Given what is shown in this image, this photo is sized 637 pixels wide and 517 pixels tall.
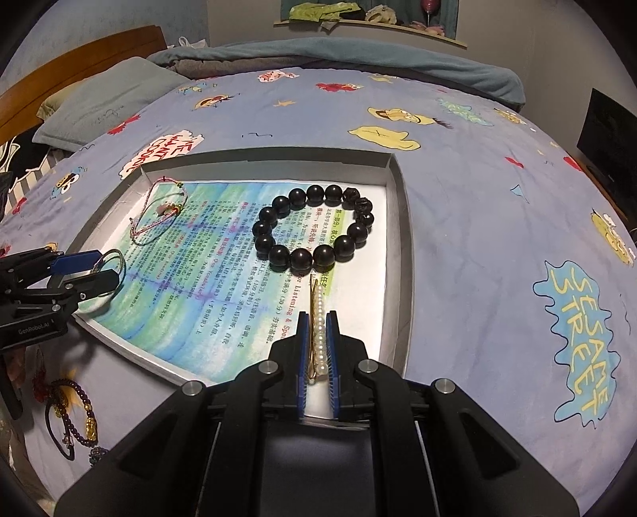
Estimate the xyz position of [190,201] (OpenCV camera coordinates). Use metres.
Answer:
(-0.124, -0.059, 0.218)

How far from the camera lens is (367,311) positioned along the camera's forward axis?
0.443 feet

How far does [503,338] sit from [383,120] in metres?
0.37

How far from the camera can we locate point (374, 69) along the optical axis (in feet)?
2.44

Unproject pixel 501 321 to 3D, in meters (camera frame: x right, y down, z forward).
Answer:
(0.122, 0.039, 0.122)

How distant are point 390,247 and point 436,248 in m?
0.04

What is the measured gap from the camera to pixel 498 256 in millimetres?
155

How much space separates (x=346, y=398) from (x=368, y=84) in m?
0.76

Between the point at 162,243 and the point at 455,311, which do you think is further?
the point at 162,243

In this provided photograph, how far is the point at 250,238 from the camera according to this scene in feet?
0.59

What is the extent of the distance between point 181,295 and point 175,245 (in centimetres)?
5.4

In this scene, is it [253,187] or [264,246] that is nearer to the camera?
[264,246]

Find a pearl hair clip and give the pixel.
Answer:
(319, 318)

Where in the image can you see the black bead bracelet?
(315, 227)

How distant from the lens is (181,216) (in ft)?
0.67

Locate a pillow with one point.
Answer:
(112, 96)

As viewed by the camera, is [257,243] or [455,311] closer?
[455,311]

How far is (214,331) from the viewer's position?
0.13 m

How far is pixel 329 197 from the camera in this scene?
193mm

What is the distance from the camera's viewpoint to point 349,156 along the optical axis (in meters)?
0.19
